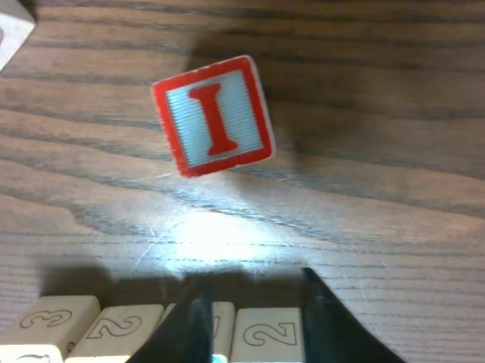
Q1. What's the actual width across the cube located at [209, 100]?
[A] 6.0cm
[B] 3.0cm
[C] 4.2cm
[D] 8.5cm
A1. B

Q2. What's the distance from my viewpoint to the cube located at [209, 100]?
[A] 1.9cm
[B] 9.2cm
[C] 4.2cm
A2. B

